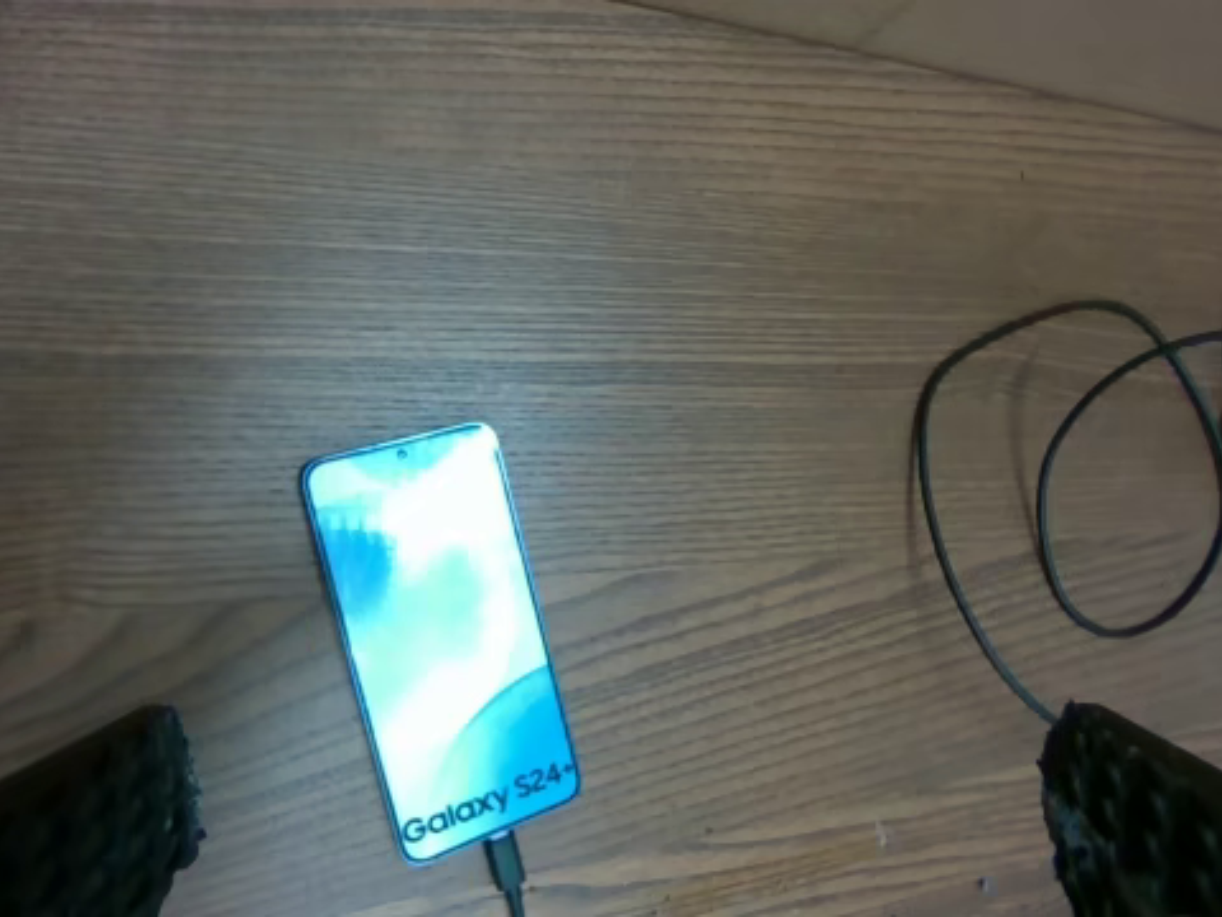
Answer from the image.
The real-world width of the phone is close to 7 cm.
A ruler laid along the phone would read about 16 cm.
